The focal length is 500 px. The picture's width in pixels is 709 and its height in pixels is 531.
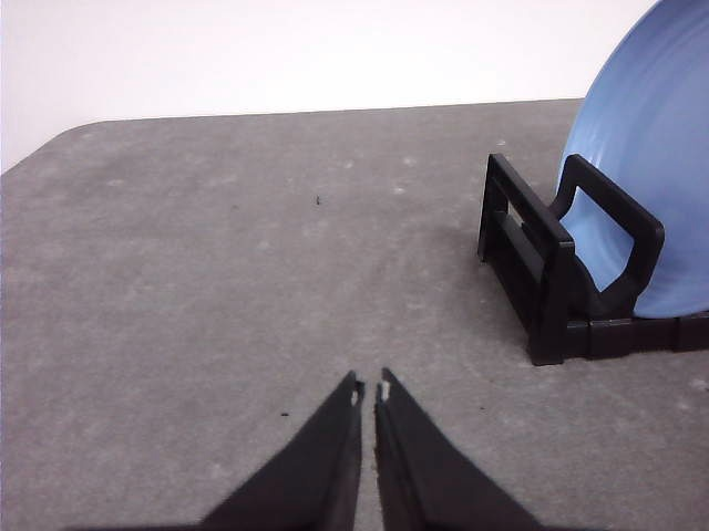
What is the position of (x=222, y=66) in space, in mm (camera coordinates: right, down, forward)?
(-192, -260, 664)

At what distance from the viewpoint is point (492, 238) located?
35.7cm

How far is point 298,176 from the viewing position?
20.23 inches

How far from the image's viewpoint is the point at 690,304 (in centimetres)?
25.4

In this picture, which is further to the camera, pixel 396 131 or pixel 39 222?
pixel 396 131

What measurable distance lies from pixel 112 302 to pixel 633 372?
32.9cm

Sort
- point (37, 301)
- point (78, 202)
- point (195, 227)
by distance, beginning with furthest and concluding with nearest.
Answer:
point (78, 202) > point (195, 227) > point (37, 301)

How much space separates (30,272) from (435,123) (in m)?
0.460

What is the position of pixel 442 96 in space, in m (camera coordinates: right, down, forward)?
(0.101, -0.231, 0.692)

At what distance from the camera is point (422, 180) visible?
0.494 m

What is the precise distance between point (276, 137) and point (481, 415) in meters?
0.458

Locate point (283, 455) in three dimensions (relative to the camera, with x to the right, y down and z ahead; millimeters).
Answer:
(-14, 32, 85)

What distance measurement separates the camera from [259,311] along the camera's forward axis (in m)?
0.332

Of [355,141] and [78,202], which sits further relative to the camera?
[355,141]

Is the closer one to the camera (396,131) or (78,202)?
(78,202)

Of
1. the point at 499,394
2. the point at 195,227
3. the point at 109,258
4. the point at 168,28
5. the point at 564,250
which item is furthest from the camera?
the point at 168,28

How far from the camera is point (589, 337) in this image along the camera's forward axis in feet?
0.911

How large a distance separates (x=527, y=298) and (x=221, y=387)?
182 mm

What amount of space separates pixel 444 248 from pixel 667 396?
179 mm

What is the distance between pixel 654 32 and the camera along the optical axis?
322 mm

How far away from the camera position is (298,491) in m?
0.075

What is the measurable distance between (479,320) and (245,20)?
519 mm

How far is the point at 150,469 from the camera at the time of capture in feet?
0.777
